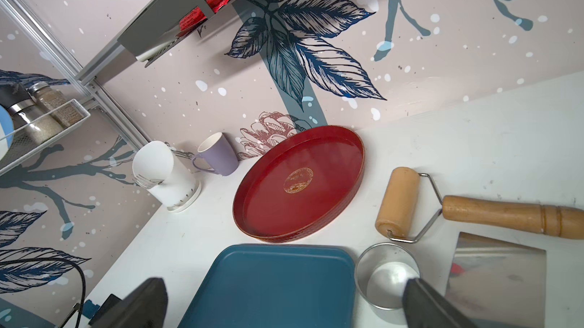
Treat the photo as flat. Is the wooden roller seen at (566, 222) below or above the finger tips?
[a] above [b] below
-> [a] above
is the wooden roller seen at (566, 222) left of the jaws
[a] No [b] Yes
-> [a] No
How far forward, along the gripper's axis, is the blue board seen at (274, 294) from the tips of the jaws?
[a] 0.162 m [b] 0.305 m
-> [a] 0.162 m
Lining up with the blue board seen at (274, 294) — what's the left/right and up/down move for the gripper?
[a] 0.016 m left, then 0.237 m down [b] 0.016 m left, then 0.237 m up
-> [a] 0.016 m left, then 0.237 m down
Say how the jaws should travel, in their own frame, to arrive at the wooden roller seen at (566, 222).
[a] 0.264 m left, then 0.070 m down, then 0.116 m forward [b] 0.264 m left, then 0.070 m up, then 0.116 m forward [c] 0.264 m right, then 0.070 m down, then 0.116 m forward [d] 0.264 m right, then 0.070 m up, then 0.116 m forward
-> [c] 0.264 m right, then 0.070 m down, then 0.116 m forward
